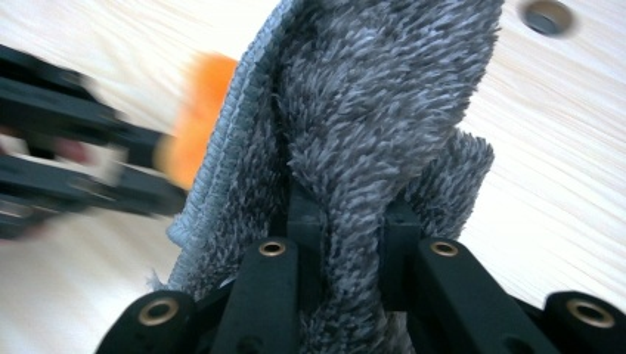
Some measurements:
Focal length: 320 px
Query: Tell me if the spot at (328,338) is beyond 4 inches from the camera. Return a boolean.
Result: False
Query: Report the depth value at the spot at (170,77). Use inches.
Result: 10.5
Query: Tell me the distance from the viewpoint to the spot at (331,87). Use inches.
Result: 3.1
